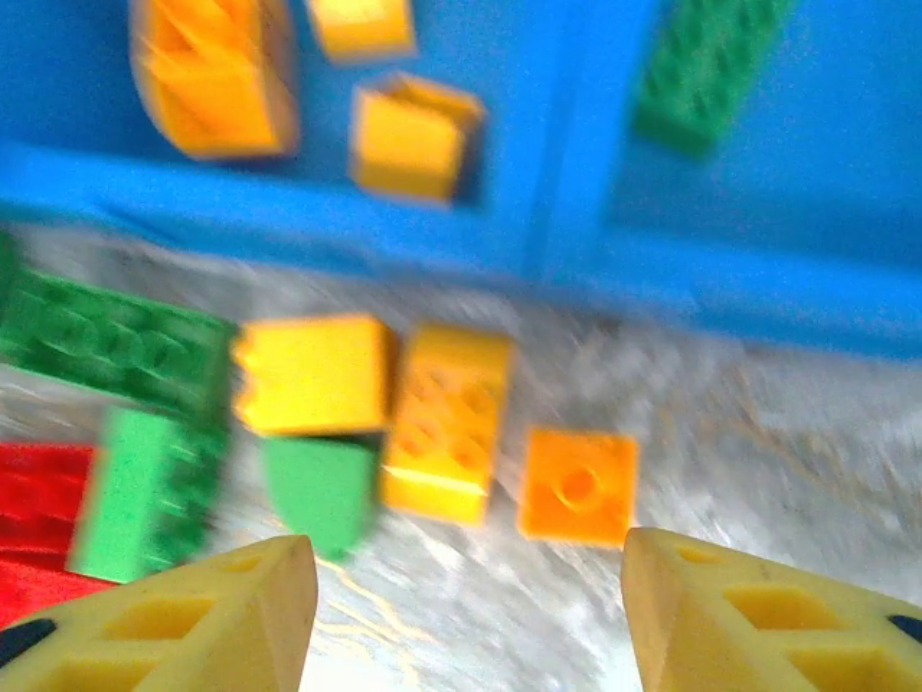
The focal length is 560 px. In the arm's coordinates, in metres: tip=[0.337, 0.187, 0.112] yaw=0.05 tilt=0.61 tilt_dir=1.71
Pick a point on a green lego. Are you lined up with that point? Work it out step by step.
Green lego: pixel (706, 65)
Spot straight below the gripper: (483, 507)
Error right in the image ≈ 0.074 m
Error up in the image ≈ 0.136 m
Image right, in the arm's axes = (cos(yaw), sin(yaw)) = (cos(0.05), sin(0.05)) = (0.999, 0.050)
Image up, in the arm's axes = (-sin(yaw), cos(yaw)) = (-0.050, 0.999)
Move = error right · image right + error up · image up = 0.074 · (0.999, 0.050) + 0.136 · (-0.050, 0.999) = (0.067, 0.140) m
New position = tip + move = (0.337, 0.187) + (0.067, 0.140) = (0.404, 0.327) m
Length of the move = √(0.067² + 0.140²) = 0.155 m
Lined up (within 0.02 m)? 0.155 ≥ 0.02, so no
